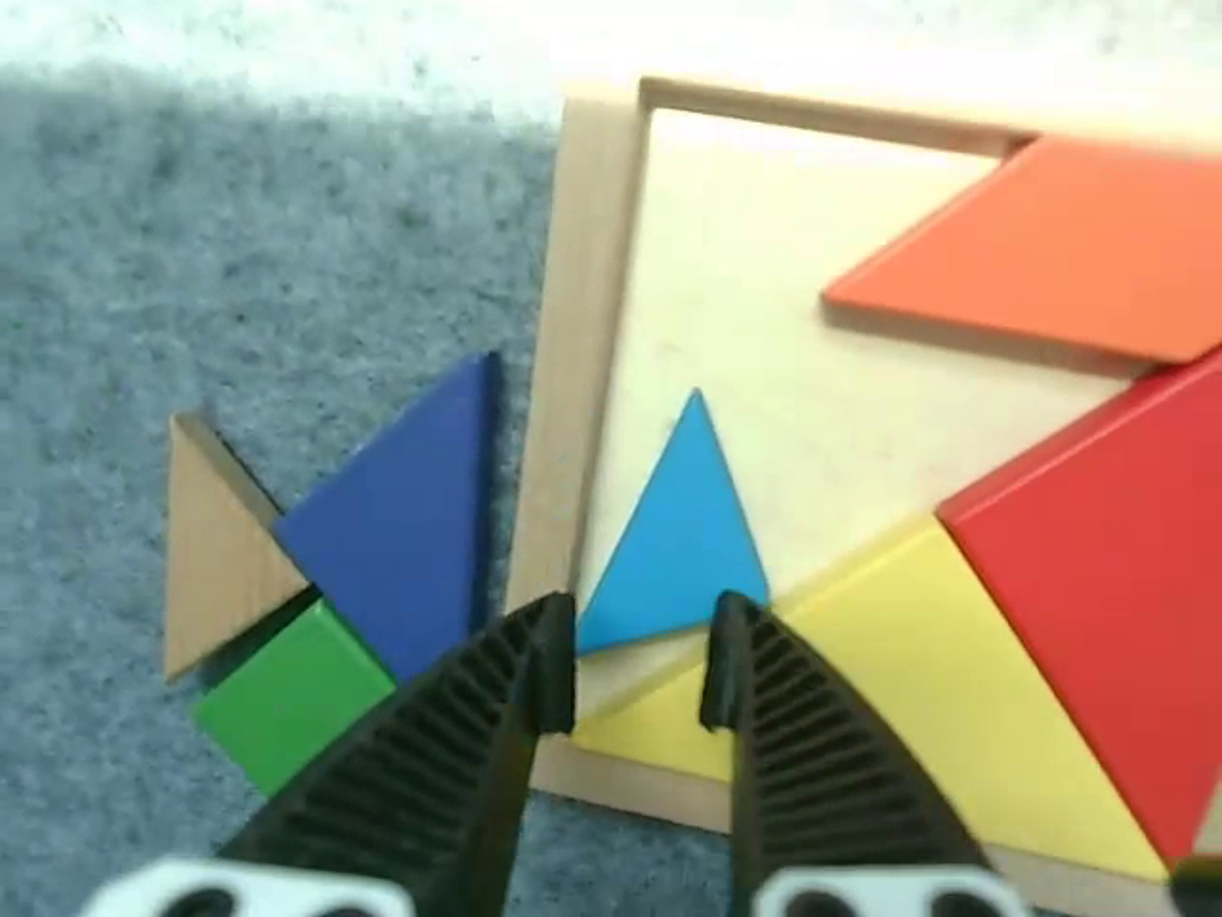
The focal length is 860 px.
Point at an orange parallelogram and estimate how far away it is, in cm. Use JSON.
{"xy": [1053, 249], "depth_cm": 11.2}
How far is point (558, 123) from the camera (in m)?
0.128
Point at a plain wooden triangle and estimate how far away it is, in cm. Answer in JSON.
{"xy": [220, 553], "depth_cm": 14.1}
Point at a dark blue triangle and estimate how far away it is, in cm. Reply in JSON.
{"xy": [409, 516], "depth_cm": 13.6}
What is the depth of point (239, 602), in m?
0.143
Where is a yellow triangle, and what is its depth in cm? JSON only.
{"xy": [917, 707], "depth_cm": 13.0}
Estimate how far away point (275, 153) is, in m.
0.135
